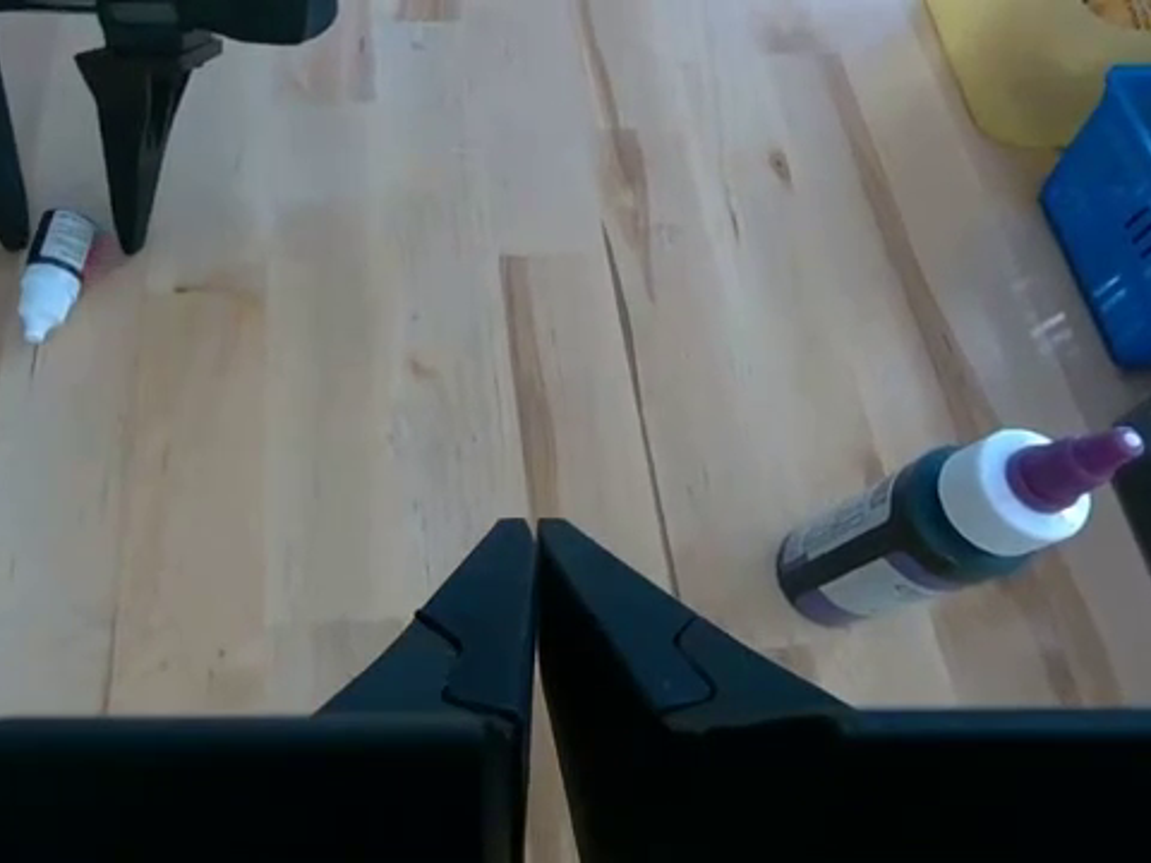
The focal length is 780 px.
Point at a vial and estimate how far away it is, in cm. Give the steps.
Pixel: (65, 236)
Opposite edges: (31, 343), (73, 211)
Span in the image = sqrt((73 - 31)^2 + (343 - 211)^2) = 139 px
Real span ≈ 4.9 cm
Depth = focal length * real span / span in the image = 780 * 4.9 / 139 = 27.5 cm
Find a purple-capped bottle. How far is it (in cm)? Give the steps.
Pixel: (941, 530)
Opposite edges: (940, 448), (982, 581)
Span in the image = sqrt((982 - 940)^2 + (581 - 448)^2) = 139 px
Real span ≈ 3.4 cm
Depth = focal length * real span / span in the image = 780 * 3.4 / 139 = 19.1 cm
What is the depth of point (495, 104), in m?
0.336
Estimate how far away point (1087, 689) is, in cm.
25.5
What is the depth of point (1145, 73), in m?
0.293
